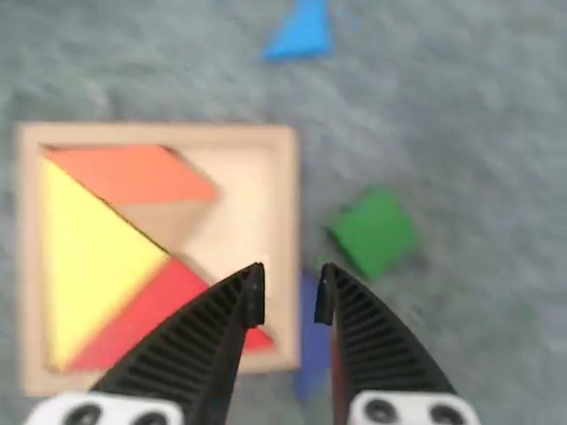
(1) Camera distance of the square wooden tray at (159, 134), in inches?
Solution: 7.7 in
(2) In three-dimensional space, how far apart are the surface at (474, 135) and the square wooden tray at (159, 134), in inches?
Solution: 6.9 in
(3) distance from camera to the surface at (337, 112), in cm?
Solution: 21.9 cm
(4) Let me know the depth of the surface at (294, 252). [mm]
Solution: 211 mm
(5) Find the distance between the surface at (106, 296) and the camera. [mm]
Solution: 189 mm
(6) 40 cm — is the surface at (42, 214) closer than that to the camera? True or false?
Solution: True
